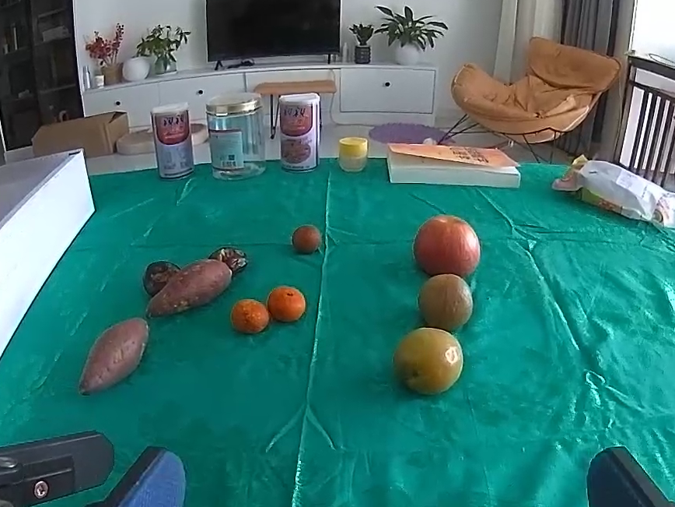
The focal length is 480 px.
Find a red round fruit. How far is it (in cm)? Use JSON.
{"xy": [446, 244], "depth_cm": 45.3}
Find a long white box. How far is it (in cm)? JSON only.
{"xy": [11, 213], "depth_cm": 38.5}
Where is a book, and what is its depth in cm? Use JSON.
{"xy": [454, 163], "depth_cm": 70.6}
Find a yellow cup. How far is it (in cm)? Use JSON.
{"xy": [353, 155], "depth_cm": 72.2}
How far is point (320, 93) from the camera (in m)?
2.72
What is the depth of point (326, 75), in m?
2.67
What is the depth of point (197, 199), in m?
0.64
